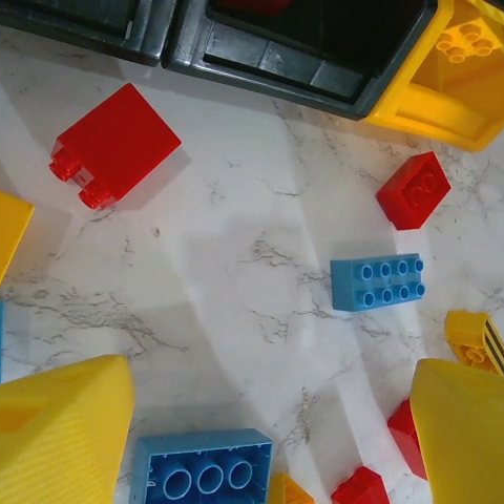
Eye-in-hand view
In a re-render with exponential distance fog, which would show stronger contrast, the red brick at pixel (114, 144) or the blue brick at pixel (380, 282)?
the red brick
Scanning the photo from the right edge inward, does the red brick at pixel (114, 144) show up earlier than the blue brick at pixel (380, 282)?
no
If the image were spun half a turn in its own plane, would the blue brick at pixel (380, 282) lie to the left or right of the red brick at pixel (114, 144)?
left
